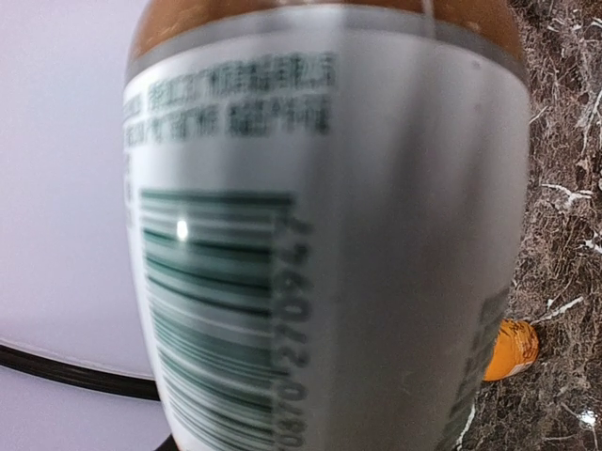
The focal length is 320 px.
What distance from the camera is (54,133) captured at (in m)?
0.407

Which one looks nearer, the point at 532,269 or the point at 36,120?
the point at 532,269

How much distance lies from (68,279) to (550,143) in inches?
29.43

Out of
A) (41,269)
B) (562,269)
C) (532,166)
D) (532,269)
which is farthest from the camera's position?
(41,269)

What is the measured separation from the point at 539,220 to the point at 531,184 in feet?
0.157

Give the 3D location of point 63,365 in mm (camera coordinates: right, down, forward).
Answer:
(-434, 263, 462)

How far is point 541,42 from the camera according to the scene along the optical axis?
0.309 metres

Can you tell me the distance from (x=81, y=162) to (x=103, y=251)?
0.152m

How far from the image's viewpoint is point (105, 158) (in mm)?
447

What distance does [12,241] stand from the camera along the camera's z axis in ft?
1.341

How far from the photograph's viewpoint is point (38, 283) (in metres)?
0.437

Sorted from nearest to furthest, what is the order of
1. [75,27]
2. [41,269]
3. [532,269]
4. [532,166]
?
[532,269], [532,166], [75,27], [41,269]

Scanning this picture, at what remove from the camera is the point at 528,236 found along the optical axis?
318 mm

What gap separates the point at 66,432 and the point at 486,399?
1.990 feet

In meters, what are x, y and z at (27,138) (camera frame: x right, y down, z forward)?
(-0.435, -0.144, 0.391)

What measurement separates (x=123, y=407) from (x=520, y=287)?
649mm

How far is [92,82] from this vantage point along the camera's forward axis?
1.354ft

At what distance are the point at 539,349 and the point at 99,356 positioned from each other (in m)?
0.686

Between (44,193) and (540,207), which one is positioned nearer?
(540,207)

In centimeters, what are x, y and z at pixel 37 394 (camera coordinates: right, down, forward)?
(-45.1, 29.5, 38.8)

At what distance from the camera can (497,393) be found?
0.983 feet

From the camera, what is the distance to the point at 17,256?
0.416 meters

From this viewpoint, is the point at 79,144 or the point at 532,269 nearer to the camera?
the point at 532,269
